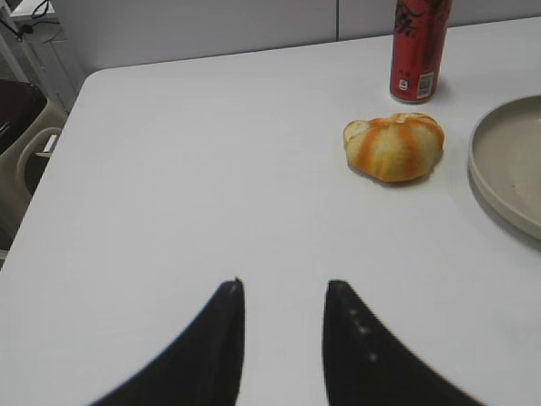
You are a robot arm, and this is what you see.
the point at x=223, y=191 distance from viewpoint: 45.7 centimetres.
the point at x=503, y=45 z-depth: 56.8 centimetres.
d(the point at x=343, y=65, the point at x=223, y=191): 25.6 centimetres.
